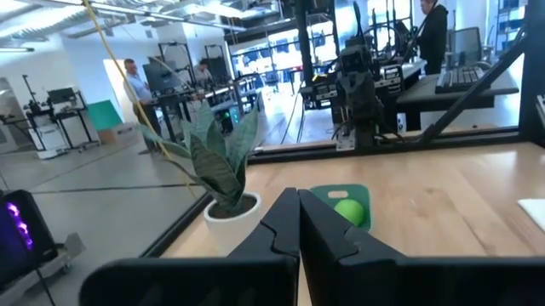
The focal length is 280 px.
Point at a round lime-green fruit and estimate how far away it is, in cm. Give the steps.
Location: (349, 207)
Endpoints: (338, 201), (363, 218)
Size in pixels = √((363 - 338)² + (218 - 201)²) = 30 px
Physical size ≈ 4.7 cm
Depth = focal length · physical size / size in pixels = 280 · 4.7 / 30 = 43.9 cm
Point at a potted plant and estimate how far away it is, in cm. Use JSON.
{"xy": [213, 150], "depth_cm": 38.5}
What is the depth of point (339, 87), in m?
0.576
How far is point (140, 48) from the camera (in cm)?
478.3
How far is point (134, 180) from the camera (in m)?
3.500
